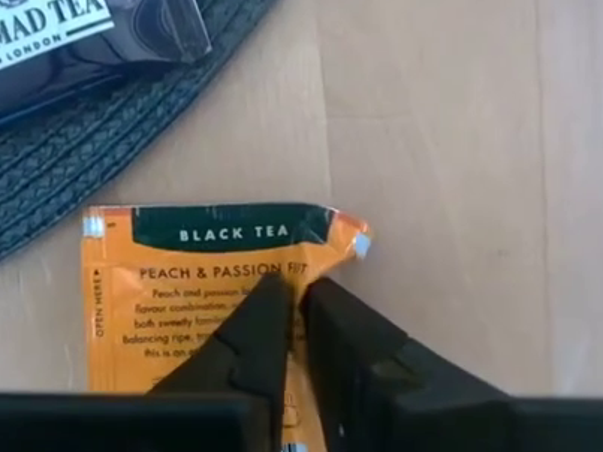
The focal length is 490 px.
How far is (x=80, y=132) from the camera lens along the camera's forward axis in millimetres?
87

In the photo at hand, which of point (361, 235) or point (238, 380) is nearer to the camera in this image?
point (238, 380)

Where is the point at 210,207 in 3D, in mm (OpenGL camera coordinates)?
(-18, 4, -94)

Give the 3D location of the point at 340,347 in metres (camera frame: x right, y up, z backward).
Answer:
(0.006, -0.021, -0.082)

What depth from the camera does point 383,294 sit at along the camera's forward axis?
0.339 feet

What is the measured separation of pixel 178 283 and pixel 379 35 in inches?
2.45

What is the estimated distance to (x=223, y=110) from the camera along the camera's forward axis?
9.1 cm

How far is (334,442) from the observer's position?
88 mm

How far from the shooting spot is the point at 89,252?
0.298ft

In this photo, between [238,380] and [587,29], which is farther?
[587,29]

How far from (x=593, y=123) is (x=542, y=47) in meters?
0.02

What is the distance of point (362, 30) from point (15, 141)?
69 mm

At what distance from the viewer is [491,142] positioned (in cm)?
10.0

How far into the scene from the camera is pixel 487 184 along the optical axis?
10.1 cm

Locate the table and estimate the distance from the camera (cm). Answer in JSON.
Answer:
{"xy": [488, 138], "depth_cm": 10.0}

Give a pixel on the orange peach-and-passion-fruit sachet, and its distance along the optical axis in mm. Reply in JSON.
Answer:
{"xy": [174, 297], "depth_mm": 95}

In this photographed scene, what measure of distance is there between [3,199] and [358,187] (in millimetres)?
69

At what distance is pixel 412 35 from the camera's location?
0.10 m
